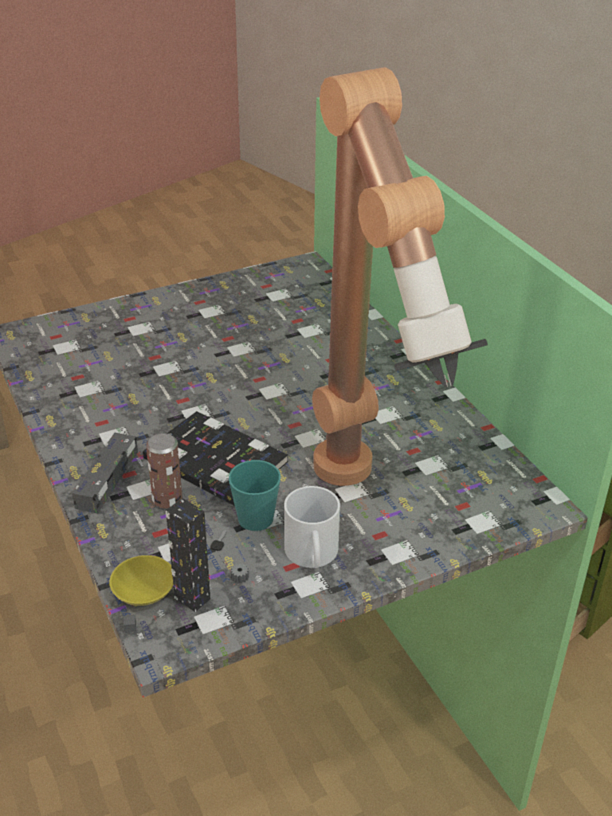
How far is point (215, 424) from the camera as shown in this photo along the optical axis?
1.93 metres

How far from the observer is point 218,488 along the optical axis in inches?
70.38

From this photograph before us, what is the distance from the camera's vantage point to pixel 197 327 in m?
2.24

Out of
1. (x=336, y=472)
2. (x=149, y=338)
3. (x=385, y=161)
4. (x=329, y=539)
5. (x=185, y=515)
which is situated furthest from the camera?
(x=149, y=338)

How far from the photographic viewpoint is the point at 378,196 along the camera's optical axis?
1.33 meters

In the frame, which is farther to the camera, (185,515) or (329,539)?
(329,539)

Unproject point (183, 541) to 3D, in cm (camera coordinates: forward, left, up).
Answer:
(149.8, 18.2, -19.9)

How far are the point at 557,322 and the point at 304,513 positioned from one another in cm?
53.4

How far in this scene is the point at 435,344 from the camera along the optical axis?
139.2cm

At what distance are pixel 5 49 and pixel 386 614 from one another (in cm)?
276.6

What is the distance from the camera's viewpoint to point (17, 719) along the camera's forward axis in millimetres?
2499

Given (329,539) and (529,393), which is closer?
(329,539)

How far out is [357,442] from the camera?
1.80 metres

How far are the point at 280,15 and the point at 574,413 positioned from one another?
336.4 cm

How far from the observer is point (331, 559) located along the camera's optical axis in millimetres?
1673

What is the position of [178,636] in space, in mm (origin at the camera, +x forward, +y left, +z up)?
(1545, 196, -350)

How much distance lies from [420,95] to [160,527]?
9.513 feet
